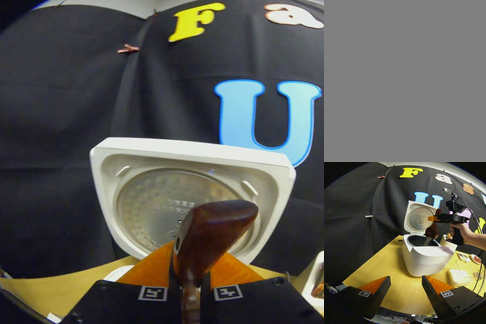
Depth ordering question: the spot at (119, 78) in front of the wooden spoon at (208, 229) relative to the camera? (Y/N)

N

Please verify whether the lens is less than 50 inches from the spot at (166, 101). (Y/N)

Y

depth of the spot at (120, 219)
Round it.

9 inches

